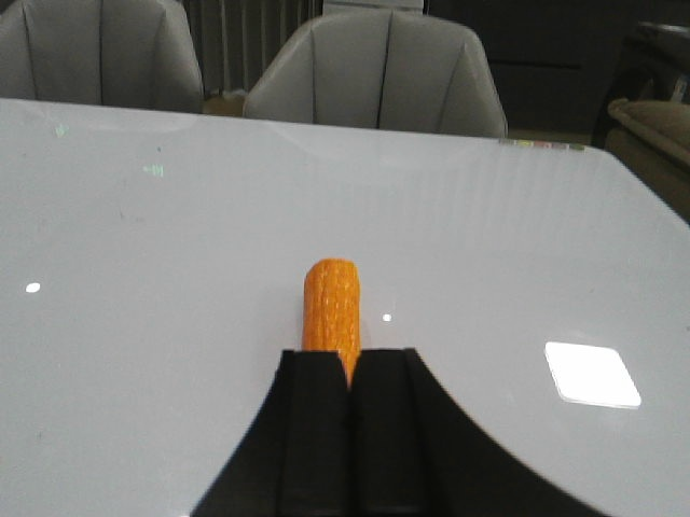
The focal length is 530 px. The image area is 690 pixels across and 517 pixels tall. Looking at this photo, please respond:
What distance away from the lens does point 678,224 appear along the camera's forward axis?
63.6cm

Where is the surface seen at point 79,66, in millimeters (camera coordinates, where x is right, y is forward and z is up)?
(-574, 1172, 394)

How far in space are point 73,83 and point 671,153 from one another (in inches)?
55.04

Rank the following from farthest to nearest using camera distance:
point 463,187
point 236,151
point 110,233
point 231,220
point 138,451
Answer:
1. point 236,151
2. point 463,187
3. point 231,220
4. point 110,233
5. point 138,451

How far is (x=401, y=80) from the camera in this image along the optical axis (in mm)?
1030

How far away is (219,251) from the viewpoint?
50.8 cm

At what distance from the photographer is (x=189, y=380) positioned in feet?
1.171

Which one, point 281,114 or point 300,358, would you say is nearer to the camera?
point 300,358

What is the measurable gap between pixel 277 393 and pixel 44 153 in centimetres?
72.6

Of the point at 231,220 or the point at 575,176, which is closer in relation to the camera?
the point at 231,220

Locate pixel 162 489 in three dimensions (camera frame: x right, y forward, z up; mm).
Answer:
(-96, 286, -130)

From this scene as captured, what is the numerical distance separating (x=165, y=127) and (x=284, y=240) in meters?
0.406

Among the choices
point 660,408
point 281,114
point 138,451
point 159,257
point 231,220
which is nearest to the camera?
point 138,451

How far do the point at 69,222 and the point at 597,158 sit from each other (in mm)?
748

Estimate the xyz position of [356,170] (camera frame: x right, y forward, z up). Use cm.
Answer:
(2.0, 72.6, 10.3)

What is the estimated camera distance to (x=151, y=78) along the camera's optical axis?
1149 mm

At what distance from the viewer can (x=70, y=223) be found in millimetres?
539

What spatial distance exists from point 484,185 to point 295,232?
0.288 meters

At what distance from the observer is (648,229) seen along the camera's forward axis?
0.614 metres

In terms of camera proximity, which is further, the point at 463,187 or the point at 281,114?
the point at 281,114

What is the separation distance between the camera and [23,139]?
2.439ft

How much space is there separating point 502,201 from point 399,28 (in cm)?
52.7

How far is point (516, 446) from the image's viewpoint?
0.327 m
